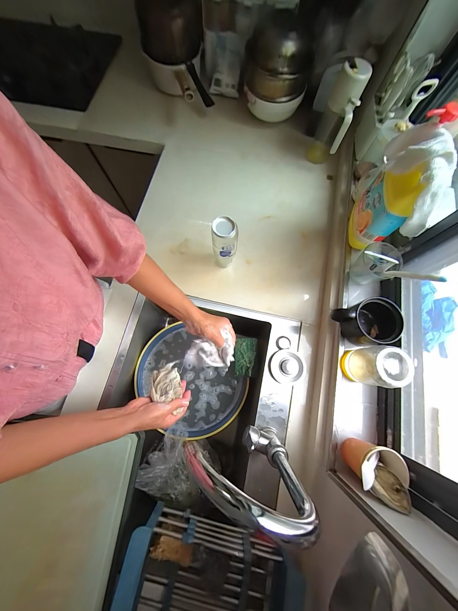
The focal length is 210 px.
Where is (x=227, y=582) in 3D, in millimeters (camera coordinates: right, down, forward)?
(-4, 550, 426)

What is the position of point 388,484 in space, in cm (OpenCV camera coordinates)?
(26.6, 29.8, 35.8)

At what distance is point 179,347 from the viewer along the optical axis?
2.178 feet

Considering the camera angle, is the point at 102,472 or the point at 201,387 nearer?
the point at 102,472

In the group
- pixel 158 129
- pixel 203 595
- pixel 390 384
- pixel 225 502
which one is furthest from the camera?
pixel 158 129

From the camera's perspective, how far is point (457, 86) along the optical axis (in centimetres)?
50.0

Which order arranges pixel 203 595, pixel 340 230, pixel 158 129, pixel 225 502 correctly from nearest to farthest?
1. pixel 225 502
2. pixel 203 595
3. pixel 340 230
4. pixel 158 129

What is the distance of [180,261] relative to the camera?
2.041 feet

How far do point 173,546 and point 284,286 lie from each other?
610 millimetres

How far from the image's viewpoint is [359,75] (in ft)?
1.684

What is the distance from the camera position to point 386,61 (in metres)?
0.550

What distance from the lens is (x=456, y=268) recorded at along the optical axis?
2.055 ft

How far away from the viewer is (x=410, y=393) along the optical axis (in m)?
0.417

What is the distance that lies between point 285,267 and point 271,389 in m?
0.335

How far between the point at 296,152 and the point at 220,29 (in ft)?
1.468

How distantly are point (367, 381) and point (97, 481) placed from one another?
608mm

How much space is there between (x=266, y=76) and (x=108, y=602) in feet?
4.145

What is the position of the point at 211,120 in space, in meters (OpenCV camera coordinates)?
(-0.062, -0.670, 0.777)

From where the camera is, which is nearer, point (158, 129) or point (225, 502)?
point (225, 502)

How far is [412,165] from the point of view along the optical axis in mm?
378

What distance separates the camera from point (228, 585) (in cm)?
42.7

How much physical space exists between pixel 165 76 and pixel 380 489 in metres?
1.241

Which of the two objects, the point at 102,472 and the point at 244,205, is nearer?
the point at 102,472
